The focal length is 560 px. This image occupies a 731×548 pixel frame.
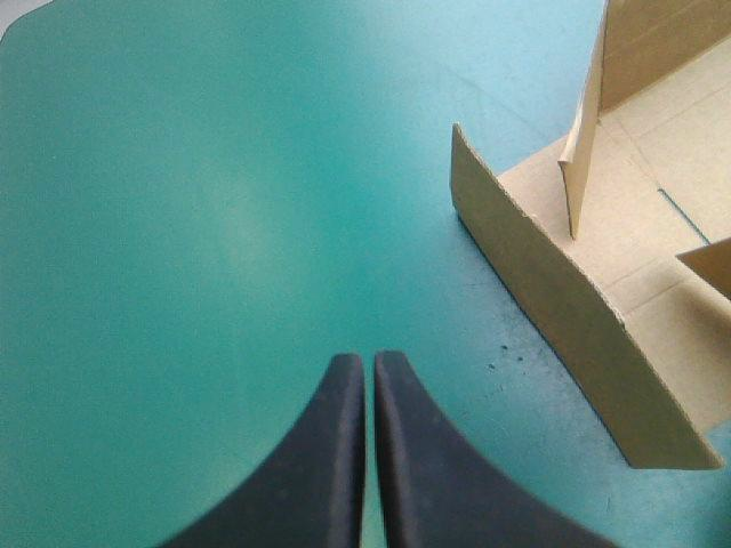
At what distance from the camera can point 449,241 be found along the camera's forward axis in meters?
0.354

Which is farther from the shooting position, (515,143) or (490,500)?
(515,143)

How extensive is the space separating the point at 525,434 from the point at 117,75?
0.415m

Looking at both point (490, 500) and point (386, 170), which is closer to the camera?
point (490, 500)

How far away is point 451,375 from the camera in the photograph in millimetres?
330

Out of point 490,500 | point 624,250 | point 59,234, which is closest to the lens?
point 490,500

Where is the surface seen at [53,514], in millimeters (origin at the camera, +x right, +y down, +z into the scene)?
(-202, 177, 375)

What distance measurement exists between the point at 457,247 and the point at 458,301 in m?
0.035

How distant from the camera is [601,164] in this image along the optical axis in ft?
1.112

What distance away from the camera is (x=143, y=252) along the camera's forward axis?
41.5 centimetres

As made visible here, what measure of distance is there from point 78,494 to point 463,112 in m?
0.358

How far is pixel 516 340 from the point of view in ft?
1.068

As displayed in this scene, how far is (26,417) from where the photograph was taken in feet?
1.320

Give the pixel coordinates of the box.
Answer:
(571, 308)

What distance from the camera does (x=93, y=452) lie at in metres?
0.380

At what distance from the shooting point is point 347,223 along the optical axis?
377 mm

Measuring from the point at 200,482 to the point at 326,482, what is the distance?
320 mm

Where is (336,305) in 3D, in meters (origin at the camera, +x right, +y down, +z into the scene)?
(-0.016, 0.038, 0.362)
